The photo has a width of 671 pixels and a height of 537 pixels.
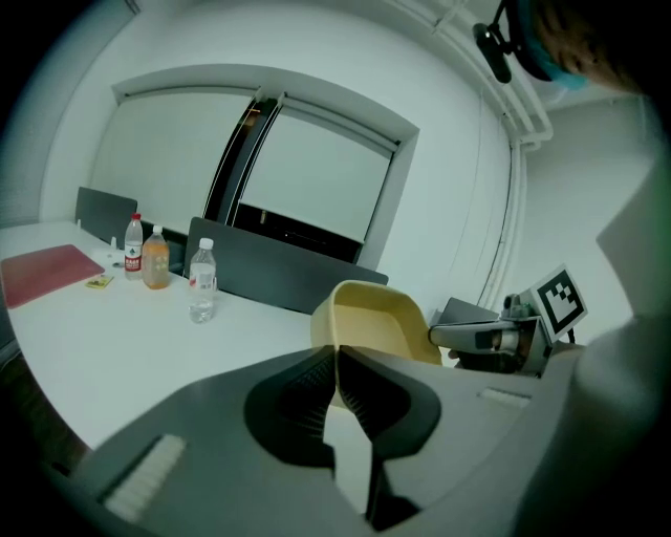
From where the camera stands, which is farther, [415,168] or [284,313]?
[415,168]

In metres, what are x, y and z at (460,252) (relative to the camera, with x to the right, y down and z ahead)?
(0.790, -0.096, 0.839)

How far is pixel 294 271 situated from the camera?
1.827 feet

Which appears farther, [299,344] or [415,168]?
[415,168]

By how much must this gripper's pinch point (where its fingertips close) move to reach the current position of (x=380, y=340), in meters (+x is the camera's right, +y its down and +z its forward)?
(0.049, 0.038, 0.074)

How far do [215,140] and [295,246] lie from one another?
28.98 inches

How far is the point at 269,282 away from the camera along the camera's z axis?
55.3cm

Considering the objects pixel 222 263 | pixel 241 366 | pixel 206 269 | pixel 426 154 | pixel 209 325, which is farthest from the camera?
pixel 426 154

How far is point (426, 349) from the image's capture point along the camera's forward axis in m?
0.18

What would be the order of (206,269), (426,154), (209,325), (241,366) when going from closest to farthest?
(241,366), (206,269), (209,325), (426,154)

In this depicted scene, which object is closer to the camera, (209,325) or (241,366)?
(241,366)

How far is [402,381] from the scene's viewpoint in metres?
0.06

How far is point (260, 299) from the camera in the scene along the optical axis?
564 millimetres

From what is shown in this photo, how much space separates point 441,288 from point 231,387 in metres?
1.07

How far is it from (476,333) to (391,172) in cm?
91.5

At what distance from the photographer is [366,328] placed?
185mm

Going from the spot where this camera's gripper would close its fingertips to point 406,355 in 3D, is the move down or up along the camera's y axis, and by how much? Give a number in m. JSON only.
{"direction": "down", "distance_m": 0.061}

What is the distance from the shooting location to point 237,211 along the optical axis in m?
0.70

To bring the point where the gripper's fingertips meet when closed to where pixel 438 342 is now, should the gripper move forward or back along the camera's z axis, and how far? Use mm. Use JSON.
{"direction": "forward", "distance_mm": 54}

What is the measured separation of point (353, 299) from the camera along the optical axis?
0.18 m

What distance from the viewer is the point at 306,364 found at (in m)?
0.08

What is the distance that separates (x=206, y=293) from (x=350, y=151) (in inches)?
36.15

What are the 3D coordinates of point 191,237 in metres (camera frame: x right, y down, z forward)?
(-0.527, -0.110, 0.459)

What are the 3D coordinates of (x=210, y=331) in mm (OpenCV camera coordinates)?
(-327, 169, 335)

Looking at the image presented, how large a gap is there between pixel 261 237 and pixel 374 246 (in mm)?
523

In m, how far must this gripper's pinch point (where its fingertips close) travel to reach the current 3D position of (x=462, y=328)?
0.14

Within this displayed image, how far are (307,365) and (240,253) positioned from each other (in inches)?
21.44
